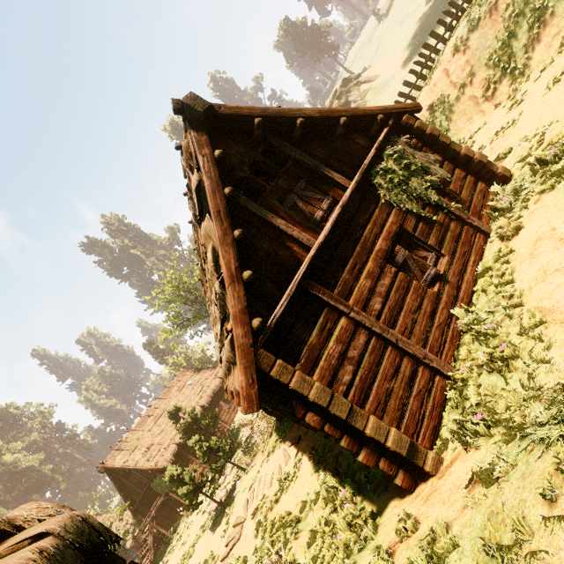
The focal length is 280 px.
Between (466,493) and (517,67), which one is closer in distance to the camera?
(466,493)

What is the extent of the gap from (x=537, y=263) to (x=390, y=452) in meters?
4.38

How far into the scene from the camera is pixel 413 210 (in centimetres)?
688

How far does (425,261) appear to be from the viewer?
671 centimetres

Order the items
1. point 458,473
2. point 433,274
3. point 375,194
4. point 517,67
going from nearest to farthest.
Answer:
1. point 458,473
2. point 433,274
3. point 375,194
4. point 517,67

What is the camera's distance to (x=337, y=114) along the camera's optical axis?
7332 mm

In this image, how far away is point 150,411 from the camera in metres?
28.2

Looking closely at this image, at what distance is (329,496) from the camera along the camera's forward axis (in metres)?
7.03

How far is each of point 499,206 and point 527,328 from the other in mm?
3901

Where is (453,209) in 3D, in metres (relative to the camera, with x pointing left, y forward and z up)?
(-4.34, 7.14, 1.84)

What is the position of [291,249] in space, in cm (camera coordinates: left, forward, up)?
(-21, 629, 72)

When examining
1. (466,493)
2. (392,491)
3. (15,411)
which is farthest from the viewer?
(15,411)

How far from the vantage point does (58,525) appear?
3.19 metres

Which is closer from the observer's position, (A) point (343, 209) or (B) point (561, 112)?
(A) point (343, 209)

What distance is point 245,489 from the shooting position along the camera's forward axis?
46.3 ft

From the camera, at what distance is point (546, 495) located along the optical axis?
2.20 meters

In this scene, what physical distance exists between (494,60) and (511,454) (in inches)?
625

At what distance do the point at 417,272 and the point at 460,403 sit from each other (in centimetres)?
274

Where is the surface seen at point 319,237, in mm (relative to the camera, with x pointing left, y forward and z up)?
(-794, 5977, 943)

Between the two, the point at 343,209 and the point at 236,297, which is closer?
the point at 236,297

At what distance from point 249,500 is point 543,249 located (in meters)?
13.4

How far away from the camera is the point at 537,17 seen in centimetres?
1016

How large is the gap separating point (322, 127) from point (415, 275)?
15.3 feet
